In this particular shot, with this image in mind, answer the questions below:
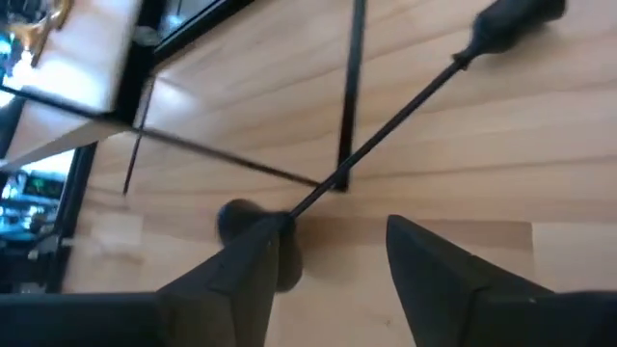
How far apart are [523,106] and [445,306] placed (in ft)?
0.446

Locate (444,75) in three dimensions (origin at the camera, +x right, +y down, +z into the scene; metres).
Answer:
(0.084, -0.060, 0.187)

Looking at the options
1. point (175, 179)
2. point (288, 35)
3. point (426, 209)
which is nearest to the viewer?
point (426, 209)

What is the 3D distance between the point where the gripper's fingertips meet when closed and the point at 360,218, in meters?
0.100

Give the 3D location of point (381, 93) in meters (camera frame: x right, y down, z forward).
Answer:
(0.053, -0.057, 0.218)

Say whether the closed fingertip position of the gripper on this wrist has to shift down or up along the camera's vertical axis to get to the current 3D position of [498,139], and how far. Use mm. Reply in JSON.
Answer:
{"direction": "up", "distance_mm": 37}

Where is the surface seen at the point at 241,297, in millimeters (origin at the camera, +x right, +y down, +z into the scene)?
(-13, 24, 62)

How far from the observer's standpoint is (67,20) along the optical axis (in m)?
0.266

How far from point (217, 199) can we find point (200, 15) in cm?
26.7

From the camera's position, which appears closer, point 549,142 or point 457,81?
point 549,142

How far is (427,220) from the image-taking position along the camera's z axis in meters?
0.177

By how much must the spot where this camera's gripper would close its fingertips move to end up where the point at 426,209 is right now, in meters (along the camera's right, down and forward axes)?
(0.059, 0.001, 0.069)

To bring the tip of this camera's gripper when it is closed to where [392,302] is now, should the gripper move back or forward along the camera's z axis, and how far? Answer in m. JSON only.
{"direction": "forward", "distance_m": 0.069}

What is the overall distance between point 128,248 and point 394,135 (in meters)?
0.394

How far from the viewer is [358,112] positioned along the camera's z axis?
22.6 centimetres

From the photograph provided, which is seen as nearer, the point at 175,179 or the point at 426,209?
the point at 426,209

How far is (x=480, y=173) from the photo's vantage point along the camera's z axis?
164mm

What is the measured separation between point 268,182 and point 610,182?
21.4 centimetres

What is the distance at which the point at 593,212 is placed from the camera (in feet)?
0.434

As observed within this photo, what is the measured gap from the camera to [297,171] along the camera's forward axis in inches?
9.91

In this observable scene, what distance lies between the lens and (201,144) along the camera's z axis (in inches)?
14.21

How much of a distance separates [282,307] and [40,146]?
198mm

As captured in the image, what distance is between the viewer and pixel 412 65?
20.6 cm

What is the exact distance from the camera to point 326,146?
0.238m

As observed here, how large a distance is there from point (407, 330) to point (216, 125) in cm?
27.6

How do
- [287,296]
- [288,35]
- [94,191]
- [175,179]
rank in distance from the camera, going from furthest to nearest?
[94,191], [175,179], [288,35], [287,296]

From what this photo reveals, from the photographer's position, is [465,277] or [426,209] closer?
[465,277]
